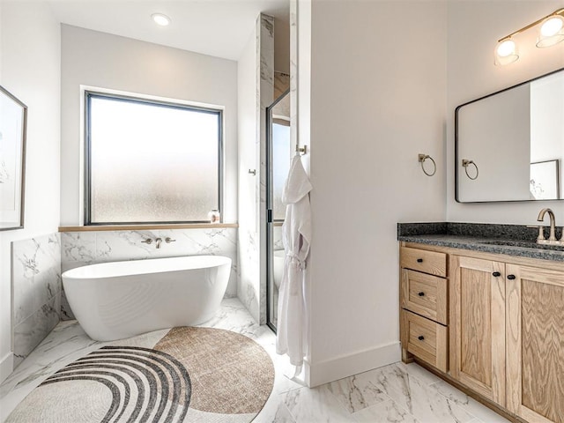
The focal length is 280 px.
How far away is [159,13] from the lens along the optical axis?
95.5 inches

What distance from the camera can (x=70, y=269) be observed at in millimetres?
2584

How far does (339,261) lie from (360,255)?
0.17 meters

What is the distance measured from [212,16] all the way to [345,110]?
1674mm

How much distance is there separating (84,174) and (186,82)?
142 cm

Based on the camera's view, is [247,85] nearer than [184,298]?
No

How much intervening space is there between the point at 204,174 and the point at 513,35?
286 centimetres

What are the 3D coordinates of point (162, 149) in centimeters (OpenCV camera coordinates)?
(-132, -69, 305)

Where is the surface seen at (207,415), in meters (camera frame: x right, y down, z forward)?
(-0.37, 1.02, 1.38)

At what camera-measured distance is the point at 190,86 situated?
9.99ft

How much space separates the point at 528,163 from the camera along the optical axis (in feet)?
5.47

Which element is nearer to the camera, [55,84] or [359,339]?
[359,339]

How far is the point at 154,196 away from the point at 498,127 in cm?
307

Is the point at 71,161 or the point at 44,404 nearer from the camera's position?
the point at 44,404

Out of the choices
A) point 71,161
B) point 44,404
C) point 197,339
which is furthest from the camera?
point 71,161

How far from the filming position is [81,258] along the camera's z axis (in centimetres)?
263

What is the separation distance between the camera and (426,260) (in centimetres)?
170

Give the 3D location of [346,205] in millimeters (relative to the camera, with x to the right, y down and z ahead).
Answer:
(406, -36, 1730)

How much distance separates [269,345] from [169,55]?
3.03 meters

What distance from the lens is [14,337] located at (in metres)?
1.79

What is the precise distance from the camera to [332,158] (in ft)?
5.52

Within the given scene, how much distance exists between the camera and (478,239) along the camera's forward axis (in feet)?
5.87

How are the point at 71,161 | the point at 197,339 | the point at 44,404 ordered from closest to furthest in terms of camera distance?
1. the point at 44,404
2. the point at 197,339
3. the point at 71,161
